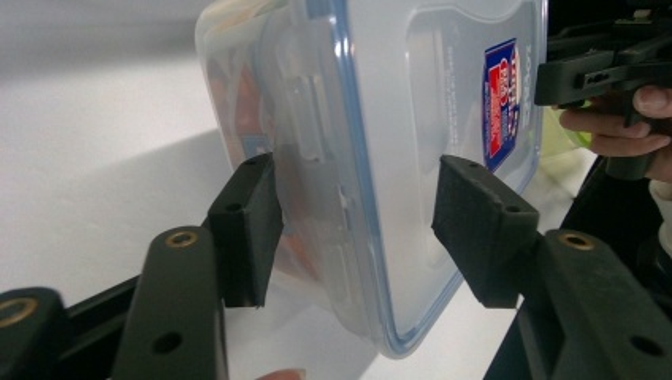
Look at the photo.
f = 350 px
Let me know the depth of the surface at (650, 78). In centimetres, please. Just the number.
18.6
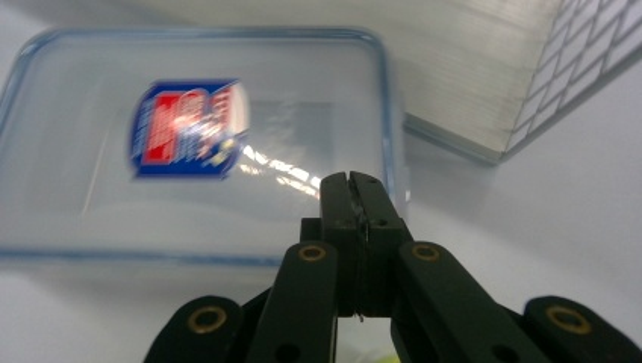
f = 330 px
Let me know the depth of the surface at (70, 192). In centimetres, please. Just the number.
20.8
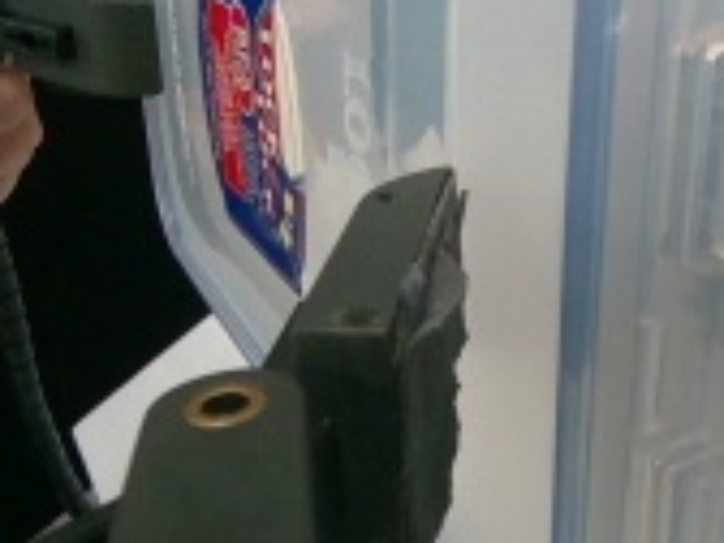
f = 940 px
Let me know the depth of the surface at (695, 497). In centimetres, please. Just the number.
9.4
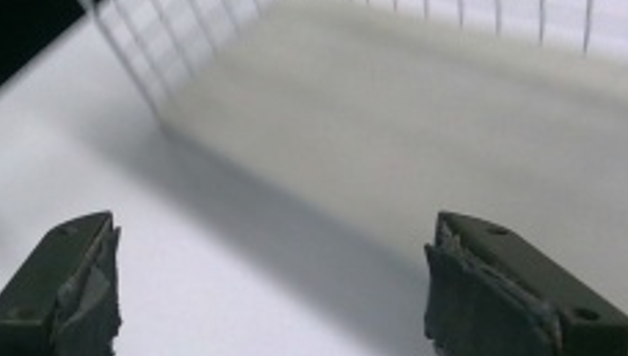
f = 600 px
Let me know the depth of the surface at (301, 15). In centimetres, please. Just the number.
48.3
